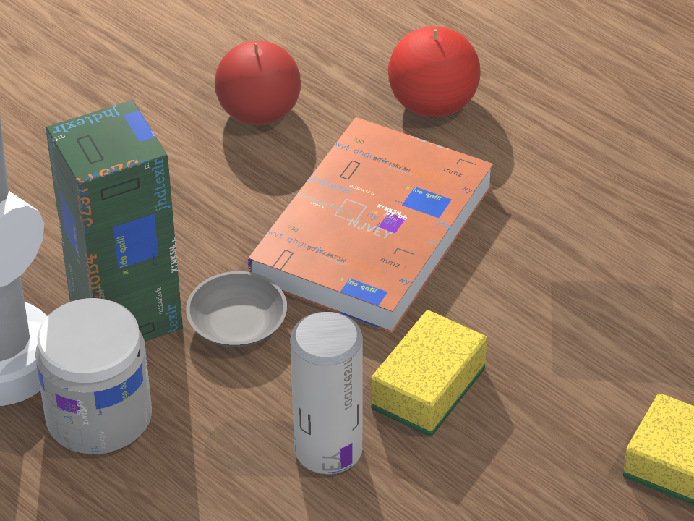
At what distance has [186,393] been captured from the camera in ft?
5.70

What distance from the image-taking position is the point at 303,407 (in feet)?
5.34

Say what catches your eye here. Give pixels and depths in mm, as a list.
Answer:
- sponge (429, 373): 1700 mm
- jar (93, 376): 1628 mm

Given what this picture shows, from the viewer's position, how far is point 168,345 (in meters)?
1.77

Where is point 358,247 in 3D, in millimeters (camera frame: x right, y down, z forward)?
(10, -11, 1813)

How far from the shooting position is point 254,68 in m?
1.91

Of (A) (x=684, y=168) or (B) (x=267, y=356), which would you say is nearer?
(B) (x=267, y=356)

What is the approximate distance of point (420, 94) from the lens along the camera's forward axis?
1.92 m

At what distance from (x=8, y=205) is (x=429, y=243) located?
38.0 centimetres

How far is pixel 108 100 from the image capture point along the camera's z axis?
1985 mm

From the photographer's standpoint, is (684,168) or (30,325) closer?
(30,325)

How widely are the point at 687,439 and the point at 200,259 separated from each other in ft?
1.47

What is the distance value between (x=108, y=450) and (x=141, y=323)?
122 millimetres

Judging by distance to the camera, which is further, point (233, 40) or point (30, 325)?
point (233, 40)

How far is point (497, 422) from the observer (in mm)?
1715

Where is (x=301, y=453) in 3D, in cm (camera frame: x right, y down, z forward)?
(-3.5, 14.8, 167.2)

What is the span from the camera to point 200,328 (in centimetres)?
177.2

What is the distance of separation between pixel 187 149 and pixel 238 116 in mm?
55
